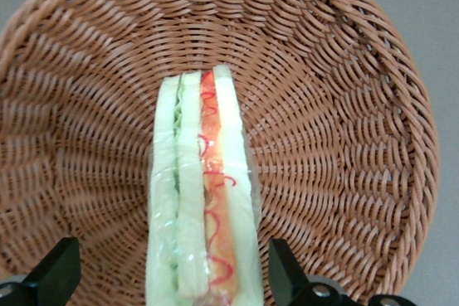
does the gripper need to shift right to line up with the round reddish-brown woven wicker basket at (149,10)
Answer yes or no.
=> no
Determine the axial distance between the fingertips and the round reddish-brown woven wicker basket.
=> 7.8 cm
My hand camera: how far up or down to the round reddish-brown woven wicker basket from my aim?
=> 13.1 cm up
